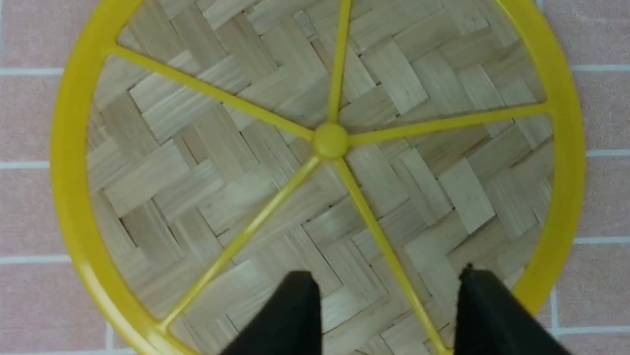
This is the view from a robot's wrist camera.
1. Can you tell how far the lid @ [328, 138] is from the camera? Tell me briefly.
It's about 25.3cm away.
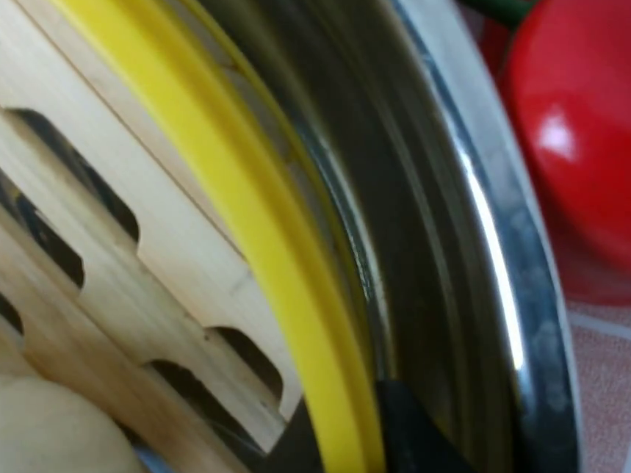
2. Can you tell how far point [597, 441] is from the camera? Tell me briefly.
It's about 16.0cm away.
